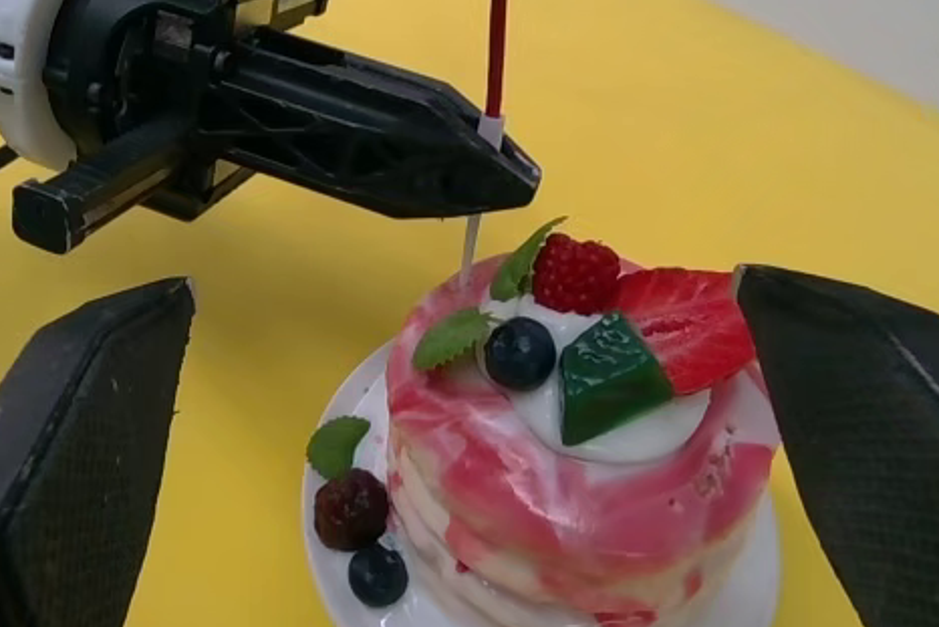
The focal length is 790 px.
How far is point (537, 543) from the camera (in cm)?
14.9
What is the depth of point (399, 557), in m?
0.191
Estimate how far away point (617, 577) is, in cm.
15.1
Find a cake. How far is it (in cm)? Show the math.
Pixel: (583, 438)
Edge pixels: (393, 350), (753, 519)
Apparent size = sqrt((753 - 393)^2 + (519 - 350)^2) = 398 px
Physical size: about 8.1 cm
Depth = focal length * physical size / apparent size = 790 * 8.1 / 398 = 16.1 cm
